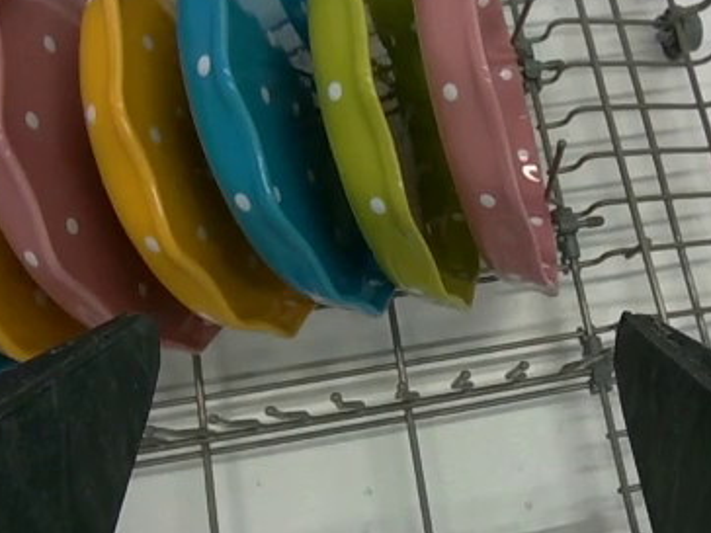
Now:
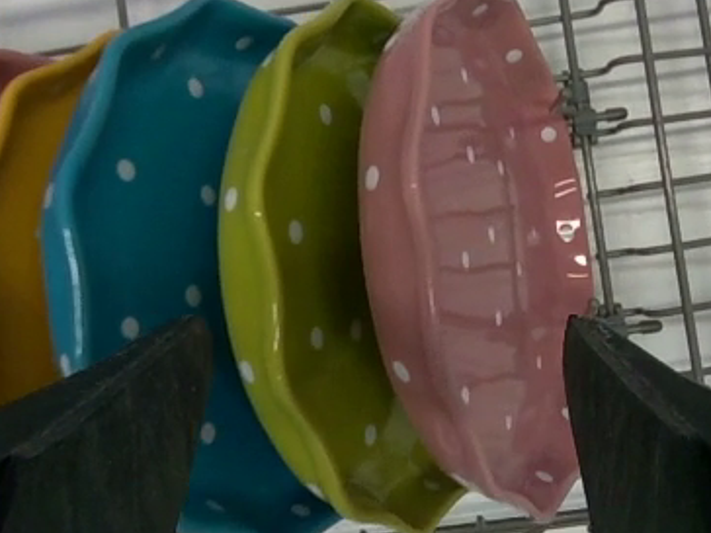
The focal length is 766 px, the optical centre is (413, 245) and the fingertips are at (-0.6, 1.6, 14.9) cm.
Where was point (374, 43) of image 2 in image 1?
out of view
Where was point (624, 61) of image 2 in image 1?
[559, 23]
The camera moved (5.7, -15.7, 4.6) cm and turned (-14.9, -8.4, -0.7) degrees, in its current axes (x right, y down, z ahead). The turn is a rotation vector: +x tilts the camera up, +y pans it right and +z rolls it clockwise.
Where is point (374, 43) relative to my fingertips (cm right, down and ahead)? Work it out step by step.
In image 1: out of view, so can't triangulate
Depth by eye ≈ 28.6 cm
Right of the camera = (x − centre x) × depth / focal length = (374 − 413) × 28.6 / 766 = -1.5 cm
Down from the camera = (y − centre y) × depth / focal length = (43 − 245) × 28.6 / 766 = -7.5 cm
Offset = (right, down, depth) − fingertips = (-1.5, -7.5, 28.6) − (-0.6, 1.6, 14.9) = (-0.9, -9.1, 13.7) cm
If I closed now, would that point be between the fingertips? no
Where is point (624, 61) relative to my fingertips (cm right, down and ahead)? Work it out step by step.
In image 1: (559, 23)
Lens distortion: small
Without the rotation = (559, 23) rotated by (14.9, 8.4, 0.7) degrees = (711, -230)
Parallax in y = -230 − 61 = -291 px
Pixels from centre = -230 − 245 = -475 px
Depth = (focal length × move down − pixels from centre × move ahead) / parallax = (766 × (-15.7) − (-475) × 4.6) / (-291) = (-12026.2 − (-2185)) / (-291) = -9841.2 / (-291) = 33.8 cm
Right of the camera = (x − centre x) × depth / focal length = (624 − 413) × 33.8 / 766 = 9.3 cm
Down from the camera = (y − centre y) × depth / focal length = (61 − 245) × 33.8 / 766 = -8.1 cm
Offset = (right, down, depth) − fingertips = (9.3, -8.1, 33.8) − (-0.6, 1.6, 14.9) = (9.9, -9.7, 18.9) cm
If I closed now, would that point be between the fingertips? no
